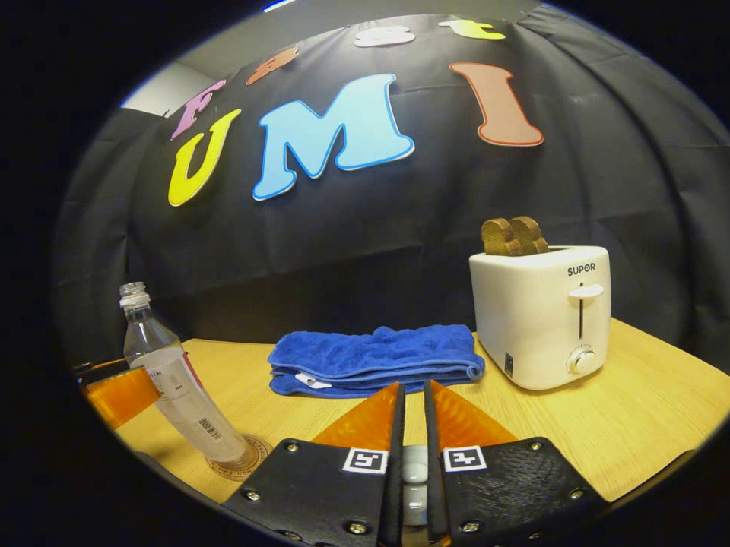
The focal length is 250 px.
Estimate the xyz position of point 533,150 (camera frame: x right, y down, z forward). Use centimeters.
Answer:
(31.8, -28.8, 34.1)

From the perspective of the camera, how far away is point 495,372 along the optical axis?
0.25 metres

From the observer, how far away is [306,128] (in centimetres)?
42.3

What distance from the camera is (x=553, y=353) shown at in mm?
164

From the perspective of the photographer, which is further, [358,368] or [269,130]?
[269,130]

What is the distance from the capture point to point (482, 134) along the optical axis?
1.176 feet

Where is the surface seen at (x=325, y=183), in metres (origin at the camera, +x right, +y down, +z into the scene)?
(-0.078, -0.187, 0.420)

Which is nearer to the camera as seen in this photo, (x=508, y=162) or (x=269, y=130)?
(x=508, y=162)

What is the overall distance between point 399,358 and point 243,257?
39.3 cm

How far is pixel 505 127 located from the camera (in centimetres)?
34.7

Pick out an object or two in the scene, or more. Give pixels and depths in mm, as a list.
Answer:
- white toaster (540,315): 170 mm

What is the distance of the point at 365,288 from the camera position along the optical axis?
1.408 feet

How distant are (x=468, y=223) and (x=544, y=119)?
36.1 cm

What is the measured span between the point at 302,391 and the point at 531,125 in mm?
685

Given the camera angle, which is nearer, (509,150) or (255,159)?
(509,150)

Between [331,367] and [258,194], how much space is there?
404mm

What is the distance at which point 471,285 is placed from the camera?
0.39 meters

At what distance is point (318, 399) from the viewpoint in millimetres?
265
